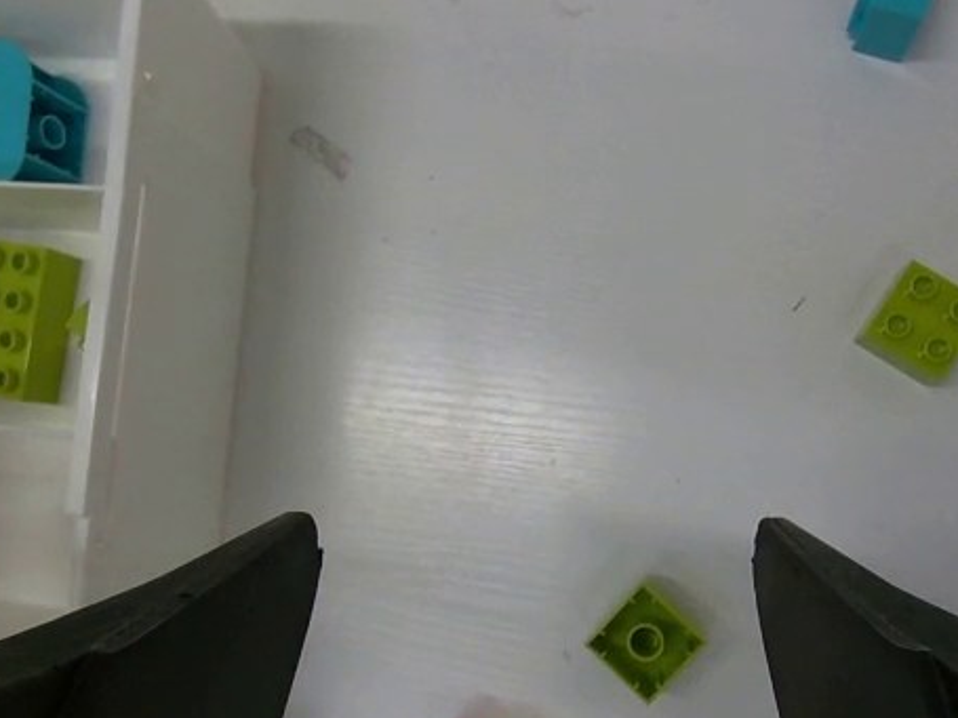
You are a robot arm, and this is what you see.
Q: Dragging the mouse pointer from the yellow-green brick at (925,321) to the cyan brick at (9,110) in this image, which way would it move, left or right?
A: left
Q: If this photo were rotated a quarter turn anticlockwise, which part would the yellow-green brick at (925,321) end up in, bottom or top?
A: top
Q: Coming at the cyan brick at (9,110) from the side opposite the gripper: is that from the right or left in the image?
A: left
